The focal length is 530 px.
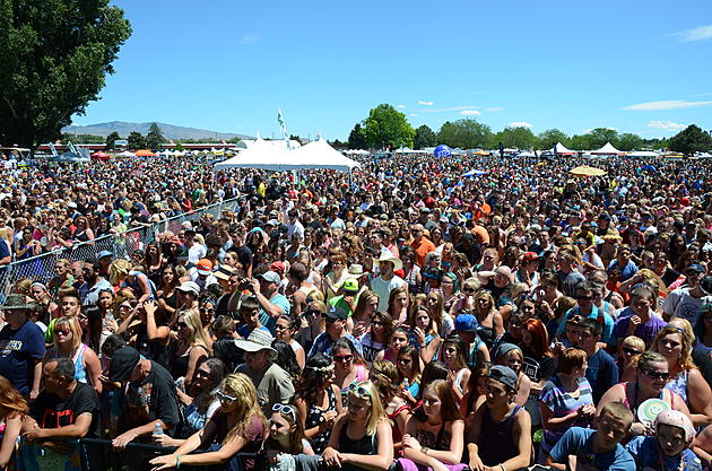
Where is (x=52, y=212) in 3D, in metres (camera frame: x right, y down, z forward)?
(-6.89, -0.51, 12.11)

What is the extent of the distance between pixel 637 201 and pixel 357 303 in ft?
42.5

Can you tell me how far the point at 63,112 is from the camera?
127ft

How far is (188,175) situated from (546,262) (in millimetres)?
27954

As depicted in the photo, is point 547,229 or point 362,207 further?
point 362,207

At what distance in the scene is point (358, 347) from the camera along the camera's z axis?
4.61 meters

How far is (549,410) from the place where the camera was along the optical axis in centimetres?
370

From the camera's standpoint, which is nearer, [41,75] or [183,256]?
[183,256]

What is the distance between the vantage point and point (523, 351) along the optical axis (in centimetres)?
438

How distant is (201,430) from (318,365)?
0.86 metres

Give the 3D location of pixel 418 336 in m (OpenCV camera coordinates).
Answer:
(0.55, 0.88, 4.68)

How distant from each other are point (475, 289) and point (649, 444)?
2569 millimetres

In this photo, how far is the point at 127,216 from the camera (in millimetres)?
13055

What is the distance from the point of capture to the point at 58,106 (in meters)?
37.4

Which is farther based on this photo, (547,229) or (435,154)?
(435,154)

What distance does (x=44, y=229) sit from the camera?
34.1 feet

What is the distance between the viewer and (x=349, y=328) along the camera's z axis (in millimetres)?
5016

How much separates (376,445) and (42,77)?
41981 millimetres

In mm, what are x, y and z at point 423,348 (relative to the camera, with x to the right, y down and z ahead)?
(589, 990, 4676)

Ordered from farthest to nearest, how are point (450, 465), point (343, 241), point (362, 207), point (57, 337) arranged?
point (362, 207)
point (343, 241)
point (57, 337)
point (450, 465)

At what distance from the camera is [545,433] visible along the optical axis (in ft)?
12.1

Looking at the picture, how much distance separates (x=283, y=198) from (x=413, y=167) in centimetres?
2769

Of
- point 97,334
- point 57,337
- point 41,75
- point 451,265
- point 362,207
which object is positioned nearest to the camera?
point 57,337
